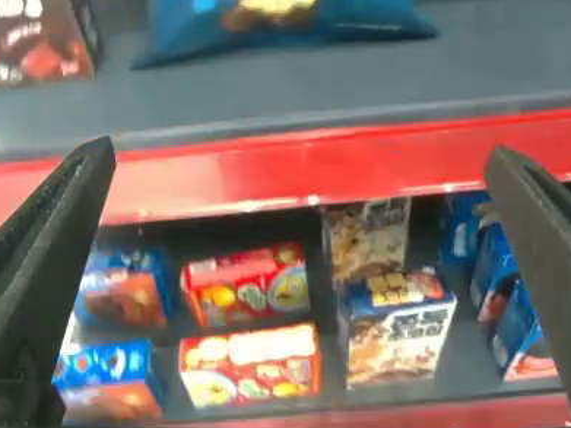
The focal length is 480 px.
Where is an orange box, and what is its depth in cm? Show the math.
Pixel: (250, 367)
Edge pixels: (181, 375), (319, 357)
Apparent size = √((319 − 181)² + (375 − 357)²) = 139 px
Physical size ≈ 15.3 cm
Depth = focal length × physical size / apparent size = 480 × 15.3 / 139 = 52.8 cm
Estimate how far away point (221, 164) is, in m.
0.270
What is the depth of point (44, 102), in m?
0.311
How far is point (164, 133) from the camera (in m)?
0.272
